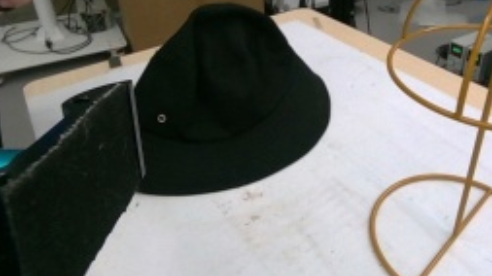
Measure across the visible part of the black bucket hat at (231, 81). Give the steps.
True size ~ 20.6 cm
Endpoints: (228, 4), (235, 184)
Size in the image = sqrt((235 - 228)**2 + (184 - 4)**2) = 180 px
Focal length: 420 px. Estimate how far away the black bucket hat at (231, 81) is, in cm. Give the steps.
Distance from the camera = focal length * true size / size in the image = 420 * 20.6 / 180 = 48.1 cm
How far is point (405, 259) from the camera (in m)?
0.37
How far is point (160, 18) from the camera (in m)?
2.16
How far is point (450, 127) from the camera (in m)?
0.54
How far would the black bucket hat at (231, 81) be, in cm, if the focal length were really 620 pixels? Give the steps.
Distance from the camera = focal length * true size / size in the image = 620 * 20.6 / 180 = 71.0 cm
